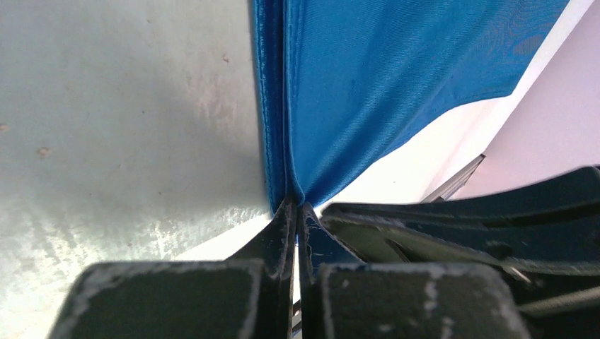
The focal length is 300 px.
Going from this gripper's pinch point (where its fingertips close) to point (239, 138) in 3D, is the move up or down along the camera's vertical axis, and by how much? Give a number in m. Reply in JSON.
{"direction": "up", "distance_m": 0.029}

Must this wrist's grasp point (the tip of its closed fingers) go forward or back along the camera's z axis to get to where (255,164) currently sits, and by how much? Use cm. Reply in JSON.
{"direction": "back", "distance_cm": 3.2}

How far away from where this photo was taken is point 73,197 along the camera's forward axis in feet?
0.243

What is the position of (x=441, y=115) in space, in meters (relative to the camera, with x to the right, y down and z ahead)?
(0.119, -0.047, 0.256)

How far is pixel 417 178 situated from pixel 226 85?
294 millimetres

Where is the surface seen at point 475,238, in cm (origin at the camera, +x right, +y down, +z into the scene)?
(7.5, 2.9, 13.0)

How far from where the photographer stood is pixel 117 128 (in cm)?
7.1

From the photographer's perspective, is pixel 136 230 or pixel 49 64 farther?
pixel 136 230

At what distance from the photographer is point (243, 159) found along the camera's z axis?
11.1 cm

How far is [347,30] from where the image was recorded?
0.109m

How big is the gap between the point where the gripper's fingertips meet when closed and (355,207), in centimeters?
3.0

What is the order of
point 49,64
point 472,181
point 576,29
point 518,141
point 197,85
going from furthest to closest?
point 472,181 > point 518,141 > point 576,29 > point 197,85 > point 49,64

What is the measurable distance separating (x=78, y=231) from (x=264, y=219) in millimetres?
81

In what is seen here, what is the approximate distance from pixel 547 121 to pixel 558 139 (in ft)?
0.130

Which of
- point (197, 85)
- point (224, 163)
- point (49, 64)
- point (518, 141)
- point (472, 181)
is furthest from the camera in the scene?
point (472, 181)

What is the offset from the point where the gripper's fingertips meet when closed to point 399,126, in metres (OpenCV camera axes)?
(0.060, -0.044, 0.031)

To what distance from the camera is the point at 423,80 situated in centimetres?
17.3

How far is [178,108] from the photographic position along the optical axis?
0.262ft

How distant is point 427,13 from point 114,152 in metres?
0.141

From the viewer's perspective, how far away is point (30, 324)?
0.088 m

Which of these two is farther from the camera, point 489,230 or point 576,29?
point 576,29

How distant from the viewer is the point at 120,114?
0.230 ft

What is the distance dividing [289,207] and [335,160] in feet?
0.134

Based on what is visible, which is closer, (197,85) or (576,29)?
(197,85)

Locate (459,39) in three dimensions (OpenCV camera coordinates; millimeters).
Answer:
(92, -76, 175)

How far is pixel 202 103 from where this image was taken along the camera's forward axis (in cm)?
8.4

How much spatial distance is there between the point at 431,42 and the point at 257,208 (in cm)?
12.3
